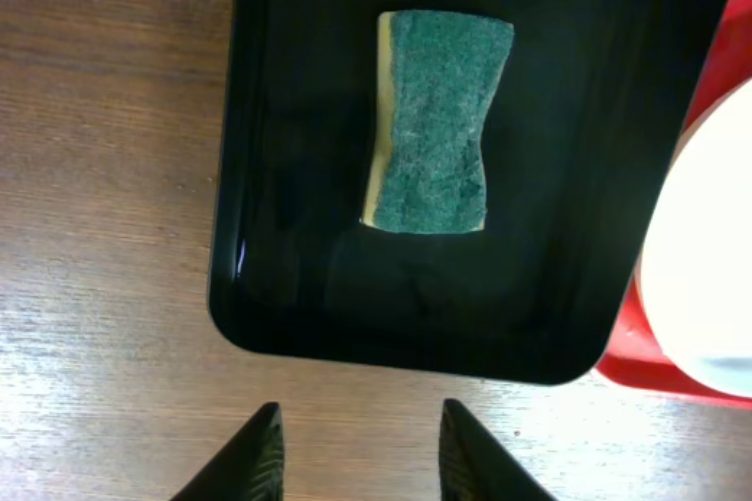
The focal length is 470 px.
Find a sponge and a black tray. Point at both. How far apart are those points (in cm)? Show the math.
Sponge: pixel (442, 51), depth: about 18.7 cm
Black tray: pixel (487, 303), depth: about 25.5 cm
Offset in the image plane: about 11.3 cm
Depth offset = 25.5 - 18.7 = 6.8 cm
Distance = sqrt(offset in the image plane^2 + depth offset^2) = sqrt(11.3^2 + 6.8^2) = 13.2 cm
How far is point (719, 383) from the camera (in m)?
0.259
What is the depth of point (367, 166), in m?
0.229
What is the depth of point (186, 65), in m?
0.213
